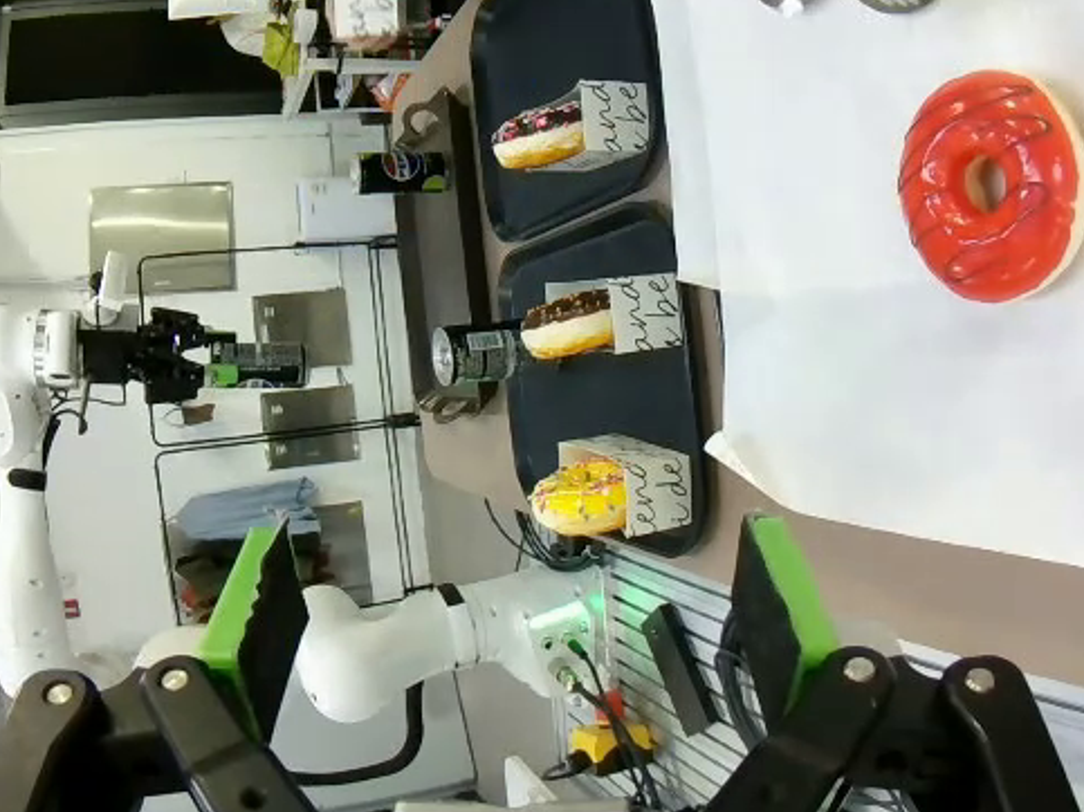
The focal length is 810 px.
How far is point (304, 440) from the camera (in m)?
4.664
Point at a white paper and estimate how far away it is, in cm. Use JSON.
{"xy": [1037, 427], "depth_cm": 29.7}
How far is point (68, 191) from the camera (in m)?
4.004
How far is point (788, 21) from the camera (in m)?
0.417
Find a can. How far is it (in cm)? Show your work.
Pixel: (467, 351)
Edge pixels: (474, 326), (477, 382)
Apparent size = √((477 - 474)² + (382 - 326)²) = 56 px
Physical size ≈ 5.0 cm
Depth = focal length · physical size / apparent size = 810 · 5.0 / 56 = 72.3 cm
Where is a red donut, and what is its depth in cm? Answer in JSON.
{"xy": [993, 126], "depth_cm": 27.4}
